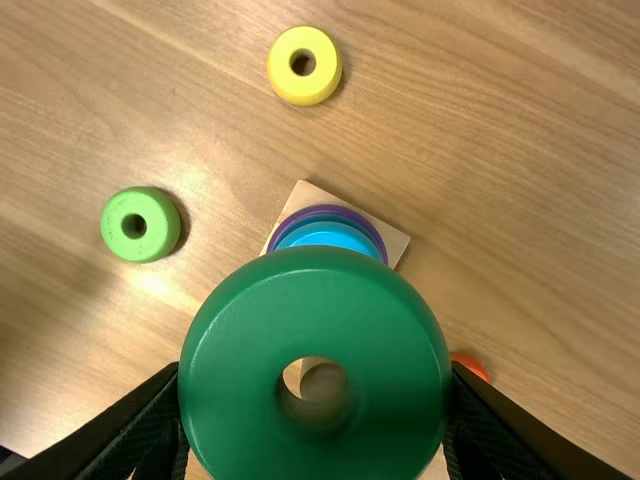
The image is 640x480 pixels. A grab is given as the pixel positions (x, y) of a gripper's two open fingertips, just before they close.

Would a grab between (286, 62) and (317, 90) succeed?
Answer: No

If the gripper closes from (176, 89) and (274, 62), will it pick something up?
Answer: No

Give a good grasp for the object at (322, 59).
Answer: [[256, 83], [357, 60]]

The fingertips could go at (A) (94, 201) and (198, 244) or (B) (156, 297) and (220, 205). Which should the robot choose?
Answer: A

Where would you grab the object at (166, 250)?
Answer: [[134, 172], [159, 274]]

